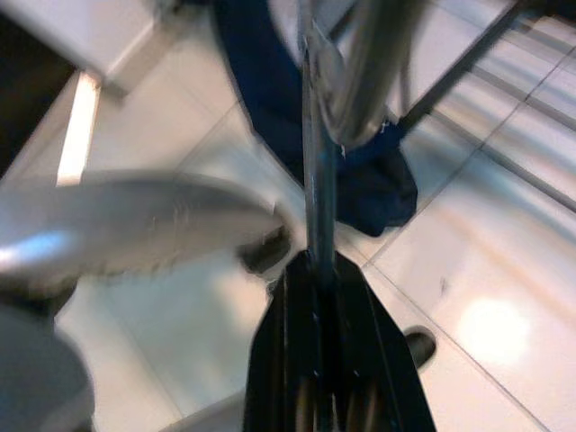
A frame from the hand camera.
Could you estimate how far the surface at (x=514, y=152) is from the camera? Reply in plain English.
The depth is 687 mm.
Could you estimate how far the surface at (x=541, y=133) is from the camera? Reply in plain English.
The depth is 676 mm.
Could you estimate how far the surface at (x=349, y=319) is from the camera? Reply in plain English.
The depth is 72 mm.
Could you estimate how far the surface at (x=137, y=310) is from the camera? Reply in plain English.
The depth is 886 mm.
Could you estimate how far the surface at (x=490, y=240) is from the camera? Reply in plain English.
The depth is 665 mm.
